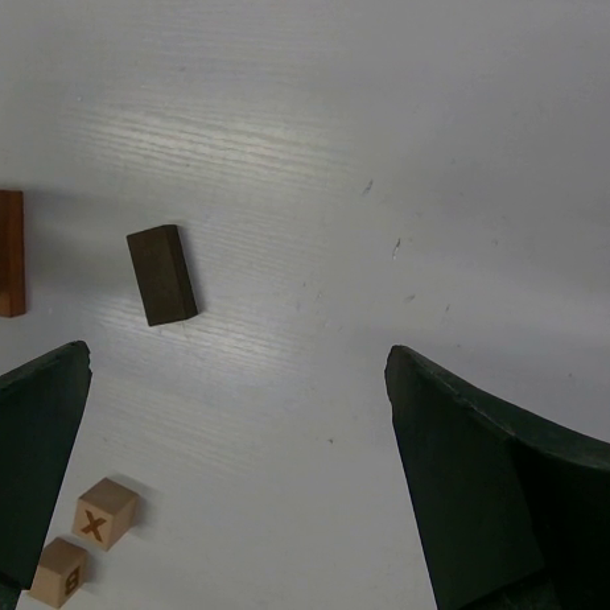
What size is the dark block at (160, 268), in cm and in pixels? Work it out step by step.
Physical size: about 5.9 cm
Edge pixels: (151, 229), (174, 321)
Size in the image = sqrt((174 - 151)^2 + (321 - 229)^2) = 95 px
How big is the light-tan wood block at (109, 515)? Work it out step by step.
Physical size: about 4.1 cm
Edge pixels: (78, 499), (130, 526)
Size in the image = sqrt((130 - 78)^2 + (526 - 499)^2) = 59 px
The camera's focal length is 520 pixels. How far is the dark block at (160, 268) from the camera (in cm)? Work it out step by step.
Depth = focal length * physical size / size in the image = 520 * 5.9 / 95 = 32.3 cm
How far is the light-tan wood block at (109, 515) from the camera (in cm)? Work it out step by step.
Depth = focal length * physical size / size in the image = 520 * 4.1 / 59 = 36.1 cm
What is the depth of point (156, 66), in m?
0.319
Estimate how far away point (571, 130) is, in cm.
25.2
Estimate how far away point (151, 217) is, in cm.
33.5
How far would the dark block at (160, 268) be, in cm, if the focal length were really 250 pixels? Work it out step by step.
Depth = focal length * physical size / size in the image = 250 * 5.9 / 95 = 15.5 cm
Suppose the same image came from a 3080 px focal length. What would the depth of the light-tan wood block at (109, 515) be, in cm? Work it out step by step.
Depth = focal length * physical size / size in the image = 3080 * 4.1 / 59 = 214.0 cm
